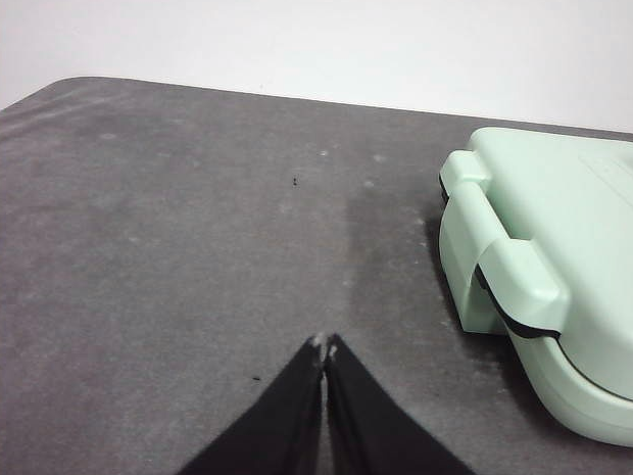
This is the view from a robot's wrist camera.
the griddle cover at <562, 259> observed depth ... 22.9 cm
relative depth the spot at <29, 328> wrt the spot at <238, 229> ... -10.8 cm
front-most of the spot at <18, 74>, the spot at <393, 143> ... the spot at <393, 143>
